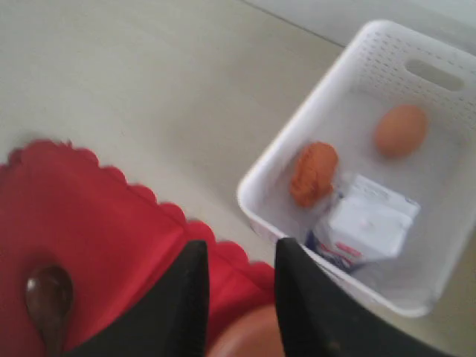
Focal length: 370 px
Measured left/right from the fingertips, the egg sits 0.154m right.
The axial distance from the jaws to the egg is 0.229m.
